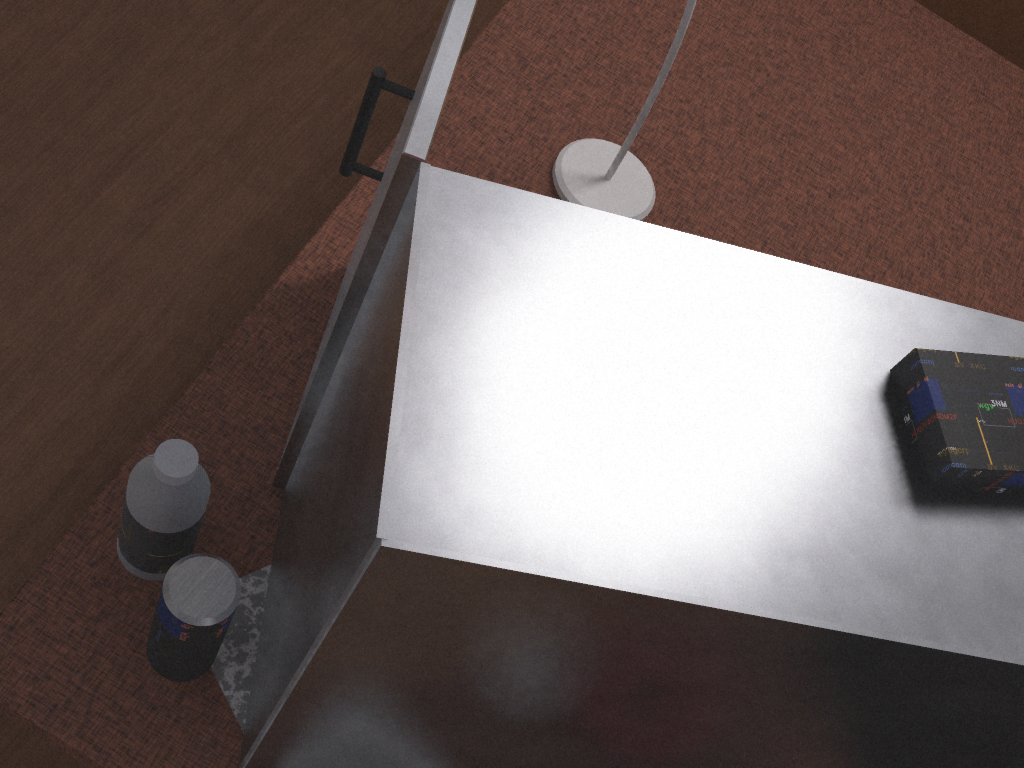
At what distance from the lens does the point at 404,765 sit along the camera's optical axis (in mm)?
908

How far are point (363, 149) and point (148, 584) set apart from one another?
1.461 m

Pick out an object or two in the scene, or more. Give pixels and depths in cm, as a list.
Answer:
- can (192, 616): 86.4 cm

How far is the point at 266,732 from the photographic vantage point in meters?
0.858

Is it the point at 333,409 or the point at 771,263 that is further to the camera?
the point at 333,409

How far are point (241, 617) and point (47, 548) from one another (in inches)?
35.29

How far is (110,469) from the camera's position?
1881 mm

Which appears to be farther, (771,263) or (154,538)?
(154,538)

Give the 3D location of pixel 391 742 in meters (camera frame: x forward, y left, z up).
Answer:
(0.862, 0.081, -0.241)

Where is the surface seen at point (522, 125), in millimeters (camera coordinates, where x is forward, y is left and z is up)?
(1381, -11, 279)

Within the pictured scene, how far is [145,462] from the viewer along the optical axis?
3.013ft

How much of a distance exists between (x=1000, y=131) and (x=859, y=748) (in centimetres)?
108.5

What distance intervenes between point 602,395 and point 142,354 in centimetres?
145.3

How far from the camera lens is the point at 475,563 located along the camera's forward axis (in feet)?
1.987

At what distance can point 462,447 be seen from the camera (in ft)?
2.082

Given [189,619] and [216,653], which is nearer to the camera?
[189,619]

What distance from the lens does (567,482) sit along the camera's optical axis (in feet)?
2.114

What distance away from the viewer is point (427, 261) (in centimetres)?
68.5
